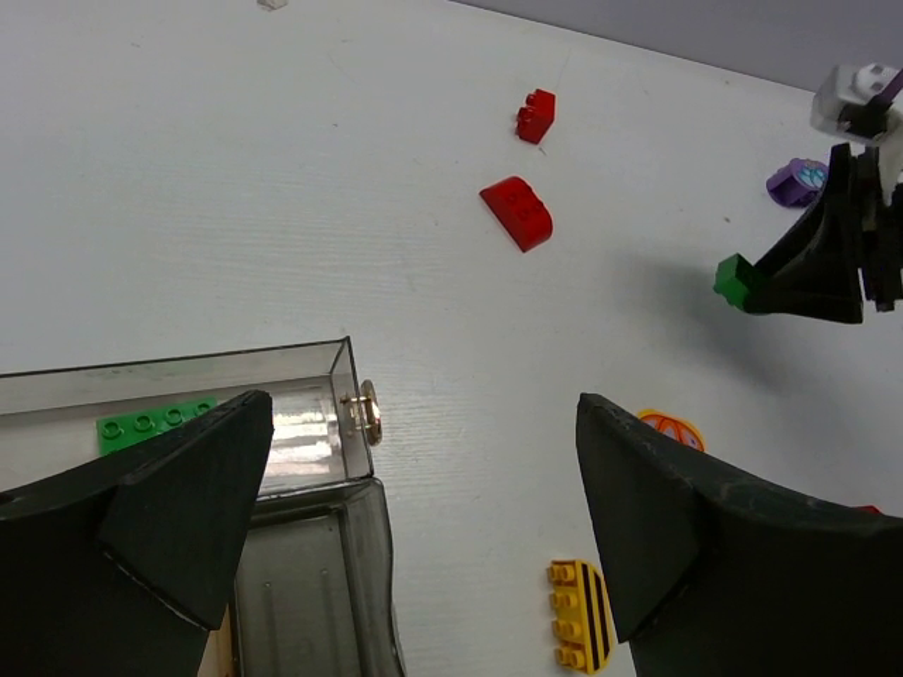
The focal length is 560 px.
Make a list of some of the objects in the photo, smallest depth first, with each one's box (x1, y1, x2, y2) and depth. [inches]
- clear plastic box: [0, 338, 404, 677], 12.5 in
- gray plastic tray: [231, 478, 404, 677], 12.6 in
- small red toy brick: [480, 176, 553, 252], 17.6 in
- small red toy brick: [516, 89, 556, 144], 18.9 in

